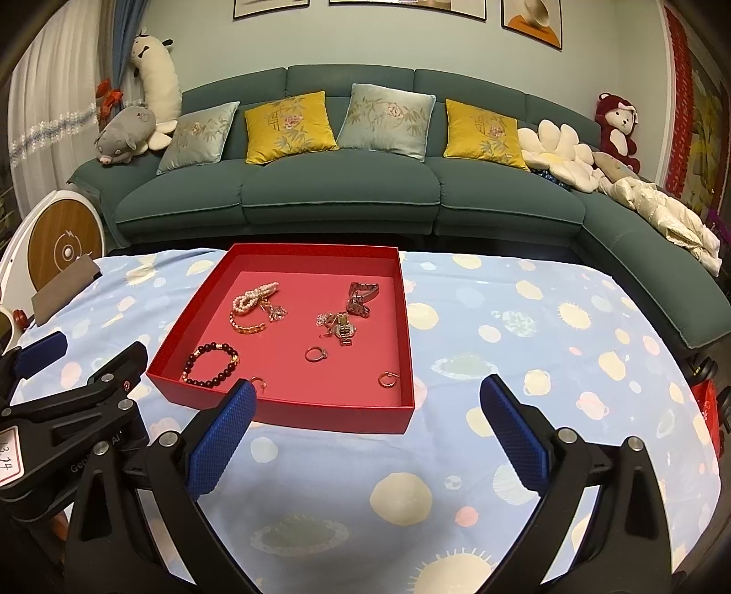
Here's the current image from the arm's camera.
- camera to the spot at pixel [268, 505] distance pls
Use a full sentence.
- The camera sees the spot at pixel [268, 505] at a depth of 16.4 cm.
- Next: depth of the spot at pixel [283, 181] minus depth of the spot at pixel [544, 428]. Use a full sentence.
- The extra depth of the spot at pixel [283, 181] over the spot at pixel [544, 428] is 82.2 cm.
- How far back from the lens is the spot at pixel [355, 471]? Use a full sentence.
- The distance from the camera to the spot at pixel [355, 471] is 19.4 cm.
